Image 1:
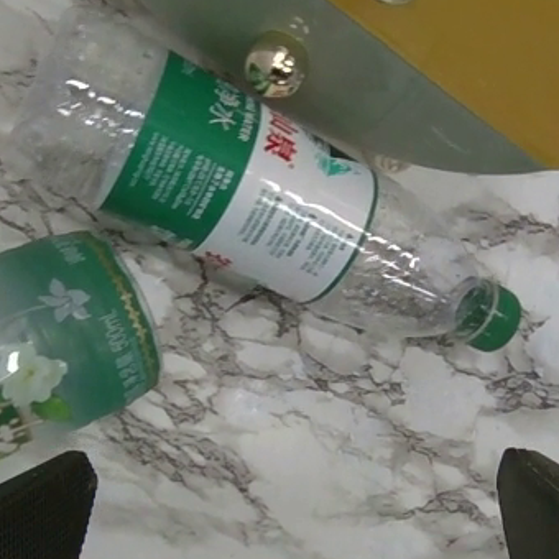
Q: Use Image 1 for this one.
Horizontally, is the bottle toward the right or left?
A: left
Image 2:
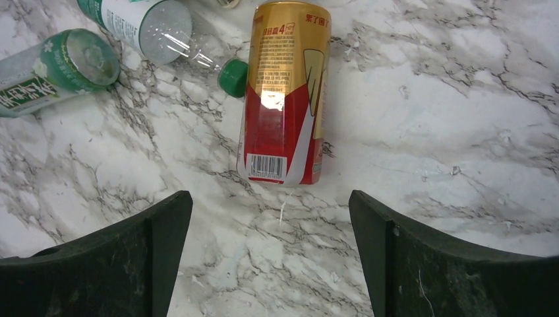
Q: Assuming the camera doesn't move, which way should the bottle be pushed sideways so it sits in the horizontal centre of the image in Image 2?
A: right
